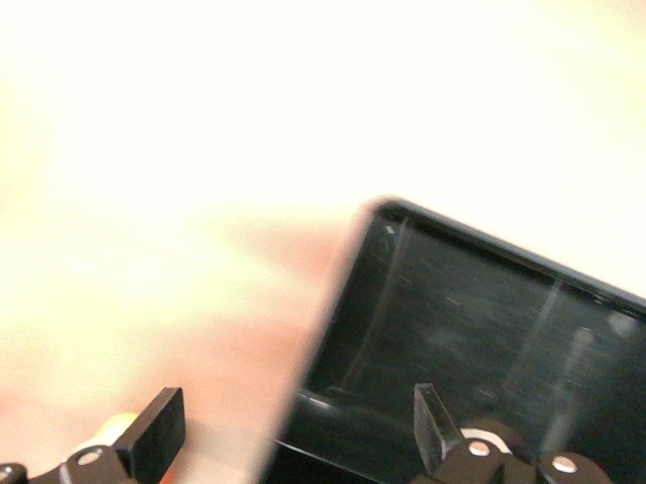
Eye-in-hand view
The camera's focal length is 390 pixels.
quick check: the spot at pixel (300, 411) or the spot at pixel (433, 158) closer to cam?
The spot at pixel (433, 158)
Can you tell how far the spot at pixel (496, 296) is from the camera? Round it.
0.30 metres
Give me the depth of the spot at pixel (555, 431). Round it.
0.32 metres
